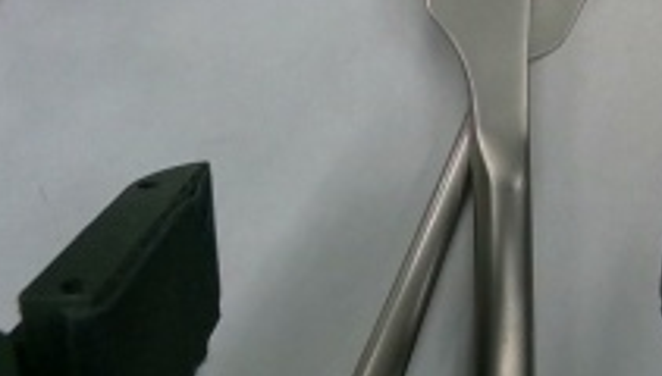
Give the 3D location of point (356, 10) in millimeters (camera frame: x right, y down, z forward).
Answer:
(5, -37, 142)

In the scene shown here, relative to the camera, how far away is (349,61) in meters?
0.142

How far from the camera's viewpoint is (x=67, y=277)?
0.234 feet

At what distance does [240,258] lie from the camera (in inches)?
5.62

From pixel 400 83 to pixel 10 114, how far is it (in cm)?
8.1

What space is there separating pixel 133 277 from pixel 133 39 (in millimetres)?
86

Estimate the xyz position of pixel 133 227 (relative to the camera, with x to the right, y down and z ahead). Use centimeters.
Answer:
(-2.3, 0.4, 8.1)

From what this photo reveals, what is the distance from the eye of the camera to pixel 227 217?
0.143m

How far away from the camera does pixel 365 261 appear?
141 millimetres

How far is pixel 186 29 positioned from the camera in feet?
0.474

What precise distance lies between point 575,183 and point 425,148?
0.106 feet

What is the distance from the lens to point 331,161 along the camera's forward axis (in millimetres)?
142

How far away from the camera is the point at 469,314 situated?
0.457 feet

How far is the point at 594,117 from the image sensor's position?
0.453 feet

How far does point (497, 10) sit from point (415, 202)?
42 mm

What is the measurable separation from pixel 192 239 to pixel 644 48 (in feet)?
0.338

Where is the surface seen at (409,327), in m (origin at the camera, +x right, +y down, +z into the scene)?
(0.016, 0.028, 0.140)

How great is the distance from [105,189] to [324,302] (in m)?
0.051
